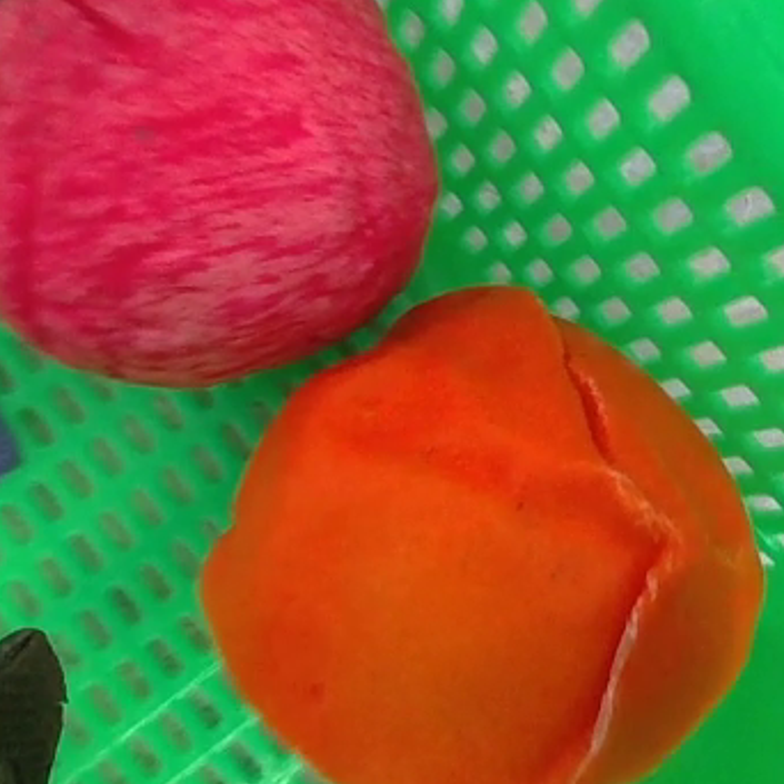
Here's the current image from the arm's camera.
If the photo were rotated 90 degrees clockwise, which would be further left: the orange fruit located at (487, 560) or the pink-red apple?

the orange fruit

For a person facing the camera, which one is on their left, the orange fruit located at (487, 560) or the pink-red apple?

the orange fruit

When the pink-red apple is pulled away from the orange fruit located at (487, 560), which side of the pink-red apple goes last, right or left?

right

